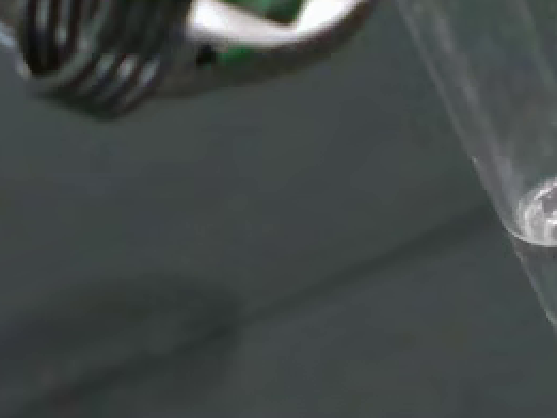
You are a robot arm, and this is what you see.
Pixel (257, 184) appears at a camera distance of 555 millimeters.
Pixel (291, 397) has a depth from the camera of 470 millimeters.
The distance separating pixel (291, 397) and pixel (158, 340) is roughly 64 millimeters.
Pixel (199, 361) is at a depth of 492 millimeters.
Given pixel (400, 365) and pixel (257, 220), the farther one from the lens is pixel (257, 220).
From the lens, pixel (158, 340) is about 505 millimeters away.
